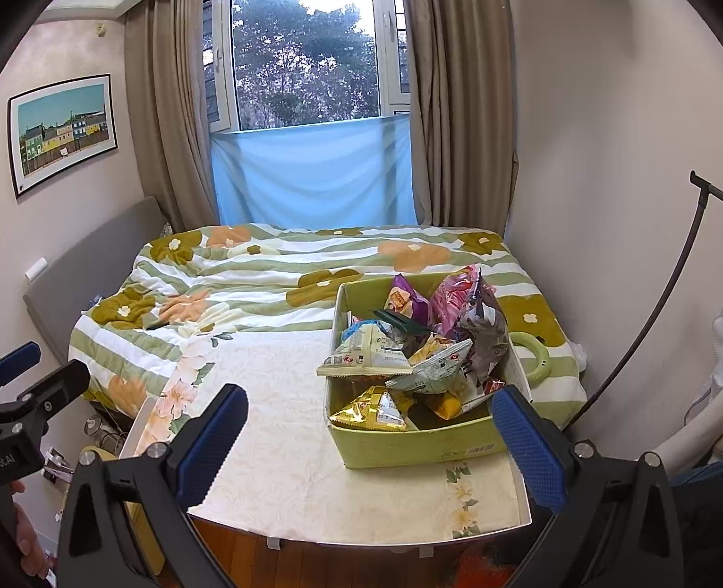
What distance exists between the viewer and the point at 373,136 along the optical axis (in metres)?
1.467

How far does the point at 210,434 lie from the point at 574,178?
122.0 cm

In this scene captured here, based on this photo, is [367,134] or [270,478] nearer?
[270,478]

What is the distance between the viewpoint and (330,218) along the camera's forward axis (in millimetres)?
1742

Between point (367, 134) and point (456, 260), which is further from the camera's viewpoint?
point (367, 134)

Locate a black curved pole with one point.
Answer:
(660, 304)

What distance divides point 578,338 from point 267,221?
179.0cm

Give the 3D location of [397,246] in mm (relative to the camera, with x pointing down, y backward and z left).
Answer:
(-203, -1210, -153)

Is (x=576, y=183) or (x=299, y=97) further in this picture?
(x=299, y=97)

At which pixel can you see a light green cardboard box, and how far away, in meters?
(415, 444), 0.298 meters

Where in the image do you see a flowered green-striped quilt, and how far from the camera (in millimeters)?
(273,276), 1151 millimeters

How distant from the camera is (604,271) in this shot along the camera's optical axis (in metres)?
0.700

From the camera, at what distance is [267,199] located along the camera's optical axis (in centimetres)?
168.2

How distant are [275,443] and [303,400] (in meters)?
0.095

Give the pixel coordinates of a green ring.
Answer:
(533, 356)

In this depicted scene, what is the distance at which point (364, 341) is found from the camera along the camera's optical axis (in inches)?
14.42

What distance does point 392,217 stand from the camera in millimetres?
1730

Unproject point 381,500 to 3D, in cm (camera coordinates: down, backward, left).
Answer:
(28.4, -32.6, -2.6)

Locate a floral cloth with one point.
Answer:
[283, 408]

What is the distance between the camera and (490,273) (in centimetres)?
105.7

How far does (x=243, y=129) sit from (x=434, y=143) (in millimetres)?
1123

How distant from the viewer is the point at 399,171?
1.574 metres
